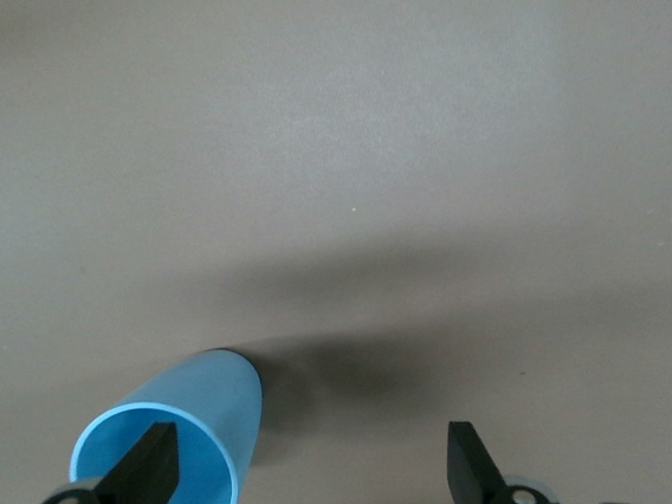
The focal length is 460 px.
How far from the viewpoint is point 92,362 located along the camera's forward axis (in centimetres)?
30.3

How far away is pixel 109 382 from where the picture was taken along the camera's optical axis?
12.01 inches

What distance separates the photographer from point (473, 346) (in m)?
0.286

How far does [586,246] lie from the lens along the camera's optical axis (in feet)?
0.887

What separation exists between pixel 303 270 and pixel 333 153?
0.073 meters

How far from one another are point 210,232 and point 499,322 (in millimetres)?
188

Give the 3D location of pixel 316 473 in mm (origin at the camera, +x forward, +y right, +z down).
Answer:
(308, -13, 150)

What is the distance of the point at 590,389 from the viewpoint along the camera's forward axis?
285 millimetres

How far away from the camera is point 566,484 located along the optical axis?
297 mm

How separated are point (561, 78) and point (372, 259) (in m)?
0.148

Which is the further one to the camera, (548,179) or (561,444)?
(561,444)

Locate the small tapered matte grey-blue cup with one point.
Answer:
(181, 443)

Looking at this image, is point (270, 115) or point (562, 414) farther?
point (562, 414)

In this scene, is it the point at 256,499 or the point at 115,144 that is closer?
the point at 115,144

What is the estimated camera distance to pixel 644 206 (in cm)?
26.4

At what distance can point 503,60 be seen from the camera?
255 millimetres

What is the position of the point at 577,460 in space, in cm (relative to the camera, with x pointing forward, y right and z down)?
(29.4, 15.9, 13.7)

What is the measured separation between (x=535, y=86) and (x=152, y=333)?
0.276m
